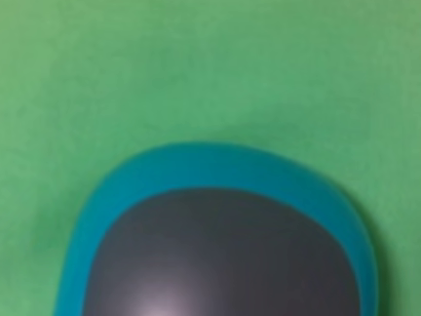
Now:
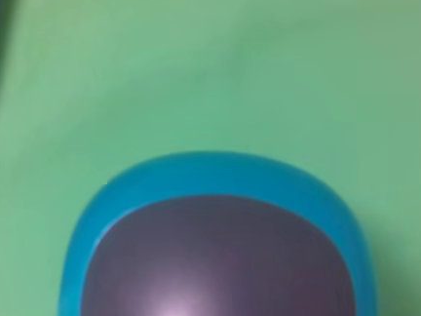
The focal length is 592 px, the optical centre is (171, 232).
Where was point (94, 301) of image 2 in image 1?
moved
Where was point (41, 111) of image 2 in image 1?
out of view
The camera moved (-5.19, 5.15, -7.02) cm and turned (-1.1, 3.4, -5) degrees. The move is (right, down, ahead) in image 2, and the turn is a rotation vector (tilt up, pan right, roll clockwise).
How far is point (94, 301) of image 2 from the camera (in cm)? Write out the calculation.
Same point in image 1: it moved, so can't triangulate
Depth ≈ 9.8 cm
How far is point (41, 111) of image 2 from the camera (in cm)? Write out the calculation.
Same point in image 1: out of view, so can't triangulate
Depth ≈ 19.2 cm
